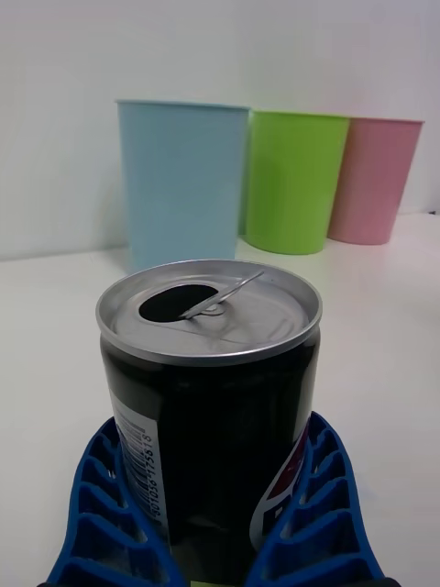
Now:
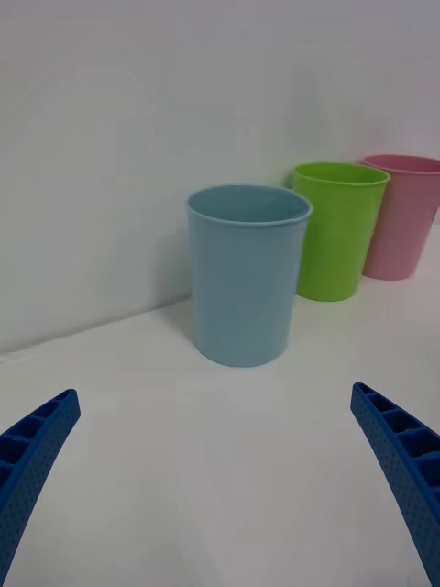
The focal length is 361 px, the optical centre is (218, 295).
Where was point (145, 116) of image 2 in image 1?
[86, 24]
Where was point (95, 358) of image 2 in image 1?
[14, 280]
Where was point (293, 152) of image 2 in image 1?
[255, 97]
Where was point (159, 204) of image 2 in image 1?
[103, 128]
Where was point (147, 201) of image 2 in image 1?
[88, 122]
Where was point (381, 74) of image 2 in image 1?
[351, 28]
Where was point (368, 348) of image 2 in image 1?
[324, 289]
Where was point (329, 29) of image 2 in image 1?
out of view
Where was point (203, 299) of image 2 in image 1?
[130, 208]
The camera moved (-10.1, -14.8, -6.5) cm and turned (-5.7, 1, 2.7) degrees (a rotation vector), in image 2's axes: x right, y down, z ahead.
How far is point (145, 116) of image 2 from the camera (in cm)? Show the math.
Match in image 1: (86, 24)
Lens distortion: small
Corrected for the turn = (86, 24) rotated by (5.7, -1, -2.7) degrees = (52, -32)
Shift in y = -32 - 116 = -148 px
Pixels from centre = -32 - 295 = -327 px
Depth = (focal length × move down - pixels from centre × move ahead) / shift = (361 × (-14.8) - (-327) × (-6.5)) / (-148) = (-5342.8 - 2125.5) / (-148) = -7468.3 / (-148) = 50.5 cm
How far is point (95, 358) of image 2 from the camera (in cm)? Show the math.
Match in image 1: (14, 280)
Lens distortion: small
Corrected for the turn = (14, 280) rotated by (5.7, -1, -2.7) degrees = (3, 253)
Shift in y = 253 - 358 = -105 px
Pixels from centre = 253 - 295 = -42 px
Depth = (focal length × move down - pixels from centre × move ahead) / shift = (361 × (-14.8) - (-42) × (-6.5)) / (-105) = (-5342.8 - 273) / (-105) = -5615.8 / (-105) = 53.5 cm
